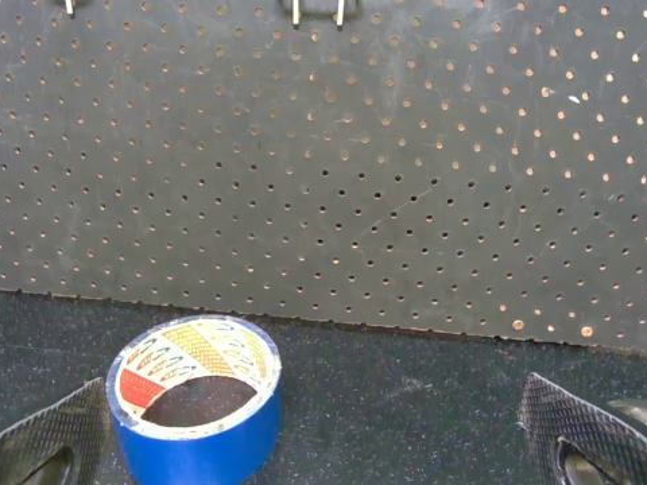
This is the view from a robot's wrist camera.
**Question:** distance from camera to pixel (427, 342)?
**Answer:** The camera is 0.34 m from pixel (427, 342).

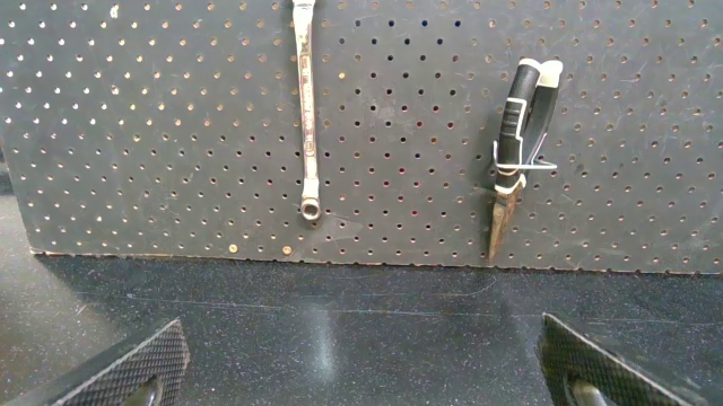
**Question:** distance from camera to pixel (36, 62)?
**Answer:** The camera is 0.31 m from pixel (36, 62).

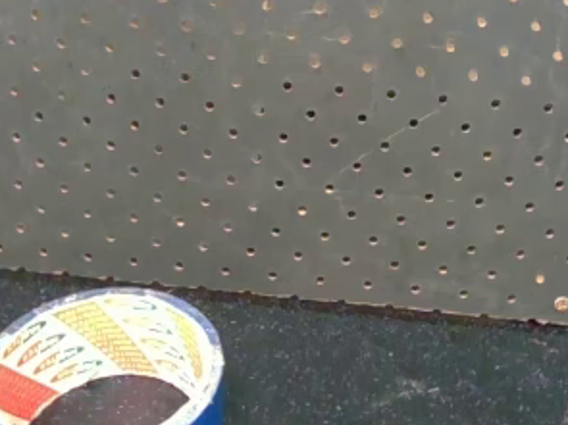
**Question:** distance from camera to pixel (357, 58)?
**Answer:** The camera is 0.31 m from pixel (357, 58).

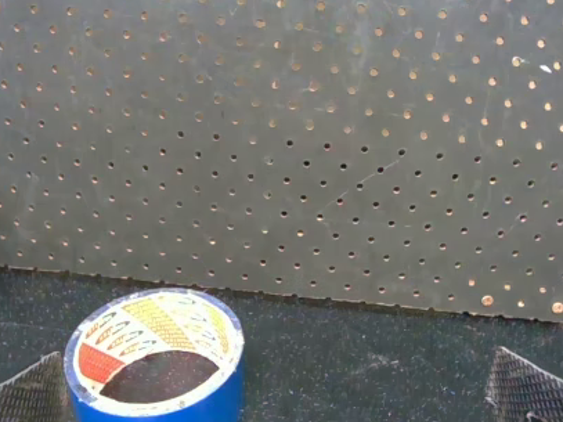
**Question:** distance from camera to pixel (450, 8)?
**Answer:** The camera is 0.28 m from pixel (450, 8).

